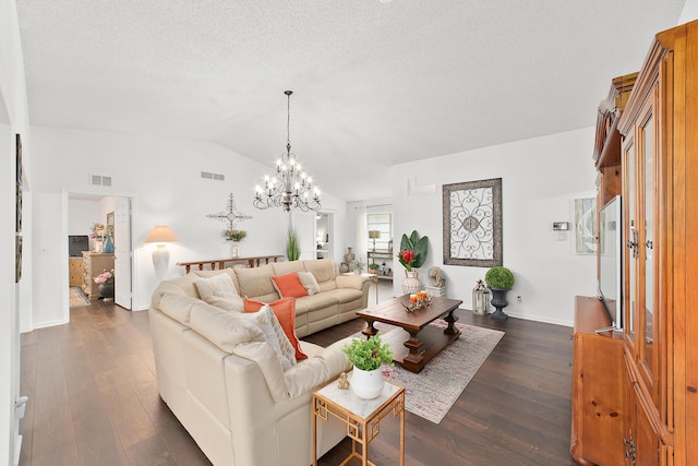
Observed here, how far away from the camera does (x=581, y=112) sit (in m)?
3.59

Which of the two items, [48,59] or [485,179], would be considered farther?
[485,179]

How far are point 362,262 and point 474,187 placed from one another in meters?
4.43

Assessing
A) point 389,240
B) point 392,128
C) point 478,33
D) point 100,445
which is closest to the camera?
point 100,445

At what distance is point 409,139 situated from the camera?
4742mm

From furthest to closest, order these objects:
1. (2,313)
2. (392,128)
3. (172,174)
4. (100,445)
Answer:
(172,174)
(392,128)
(100,445)
(2,313)

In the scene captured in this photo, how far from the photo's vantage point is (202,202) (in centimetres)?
585

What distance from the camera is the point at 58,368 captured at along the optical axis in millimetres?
2969

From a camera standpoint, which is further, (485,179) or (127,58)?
(485,179)

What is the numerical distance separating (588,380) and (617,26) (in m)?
2.52

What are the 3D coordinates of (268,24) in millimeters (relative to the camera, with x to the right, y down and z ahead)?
(-648, -1685, 2391)

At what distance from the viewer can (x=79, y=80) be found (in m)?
3.15

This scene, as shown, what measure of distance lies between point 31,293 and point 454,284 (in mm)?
6344

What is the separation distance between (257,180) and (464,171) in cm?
434

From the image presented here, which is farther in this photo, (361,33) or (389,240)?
(389,240)

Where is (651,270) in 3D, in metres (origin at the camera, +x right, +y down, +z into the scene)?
(1.05, 0.13, 1.02)

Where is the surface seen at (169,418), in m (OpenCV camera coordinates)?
(-1.31, 1.35, 2.15)

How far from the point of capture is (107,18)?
2.30 meters

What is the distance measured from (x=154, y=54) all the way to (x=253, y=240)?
13.9 feet

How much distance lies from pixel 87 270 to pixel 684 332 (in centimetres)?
858

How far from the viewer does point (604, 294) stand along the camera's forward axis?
2170mm

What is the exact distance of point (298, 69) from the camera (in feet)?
10.1

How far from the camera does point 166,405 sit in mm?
2309
